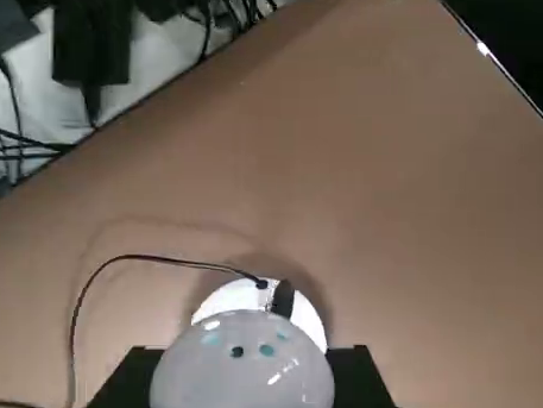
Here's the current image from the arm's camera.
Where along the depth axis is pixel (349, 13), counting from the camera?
roughly 0.610 metres
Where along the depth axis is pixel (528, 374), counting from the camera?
roughly 0.529 metres
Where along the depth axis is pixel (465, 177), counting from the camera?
roughly 0.574 metres
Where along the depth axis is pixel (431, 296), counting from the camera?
roughly 0.539 metres
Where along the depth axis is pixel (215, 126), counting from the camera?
roughly 0.563 metres
